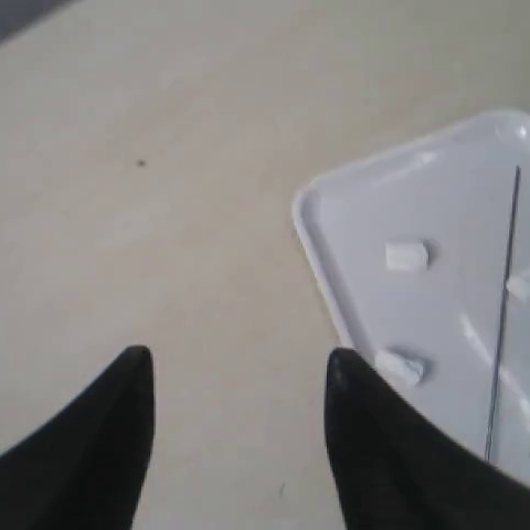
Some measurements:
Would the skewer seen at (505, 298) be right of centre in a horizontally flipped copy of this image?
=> no
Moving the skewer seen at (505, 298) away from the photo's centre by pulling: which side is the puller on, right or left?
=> right
